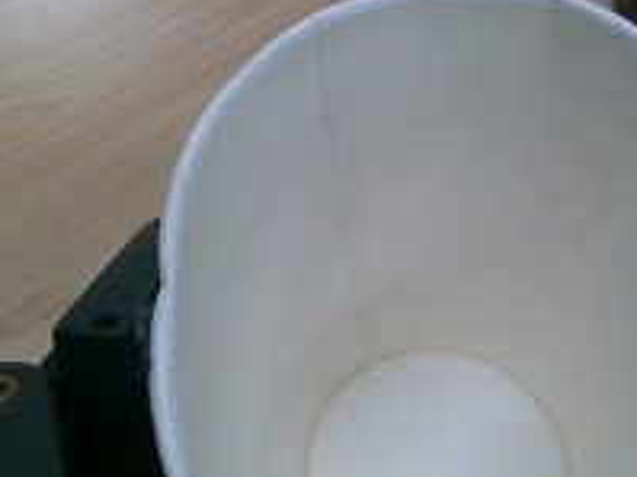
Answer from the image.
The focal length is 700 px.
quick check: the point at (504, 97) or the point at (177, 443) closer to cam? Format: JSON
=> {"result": "point at (177, 443)"}
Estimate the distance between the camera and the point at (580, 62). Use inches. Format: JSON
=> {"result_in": 3.4}
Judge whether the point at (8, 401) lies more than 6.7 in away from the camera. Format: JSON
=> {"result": false}
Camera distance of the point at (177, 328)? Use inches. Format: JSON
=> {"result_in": 3.0}
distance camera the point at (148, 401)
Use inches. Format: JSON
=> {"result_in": 2.9}
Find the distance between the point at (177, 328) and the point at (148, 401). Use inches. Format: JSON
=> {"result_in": 0.3}
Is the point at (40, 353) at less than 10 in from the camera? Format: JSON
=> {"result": true}
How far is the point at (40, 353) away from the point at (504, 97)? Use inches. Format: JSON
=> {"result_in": 5.4}
